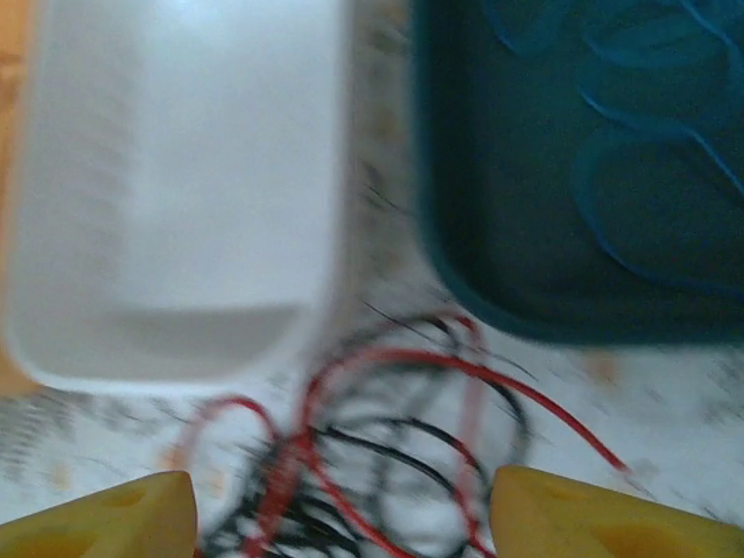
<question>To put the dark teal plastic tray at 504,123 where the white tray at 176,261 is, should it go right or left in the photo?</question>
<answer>Left.</answer>
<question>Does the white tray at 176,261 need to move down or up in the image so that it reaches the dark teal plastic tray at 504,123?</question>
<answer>Up.</answer>
